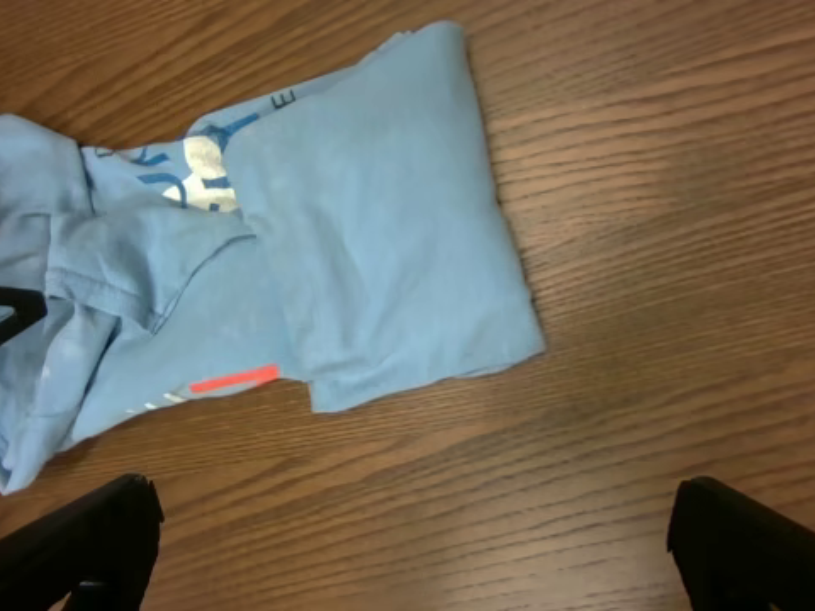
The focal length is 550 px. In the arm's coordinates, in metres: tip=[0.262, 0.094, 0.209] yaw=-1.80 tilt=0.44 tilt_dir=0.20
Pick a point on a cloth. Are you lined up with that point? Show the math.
Cloth: pixel (281, 246)
Spot straight below the gripper: (488, 361)
Offset right in the picture: about -0.112 m
Offset up in the picture: about 0.059 m
Picture right, in the arm's axes = (cos(yaw), sin(yaw)) = (cos(-1.80), sin(-1.80)) = (-0.227, -0.974)
Picture up, in the arm's axes = (-sin(yaw), cos(yaw)) = (0.974, -0.227)
Move = offset right * picture right + offset up * picture up = -0.112 * (-0.227, -0.974) + 0.059 * (0.974, -0.227) = (0.083, 0.096) m
Target = tip + move = (0.262, 0.094) + (0.083, 0.096) = (0.345, 0.190) m
Length of the move = sqrt(0.083^2 + 0.096^2) = 0.127 m
Lined up (within 0.02 m)? 0.127 >= 0.02, so no
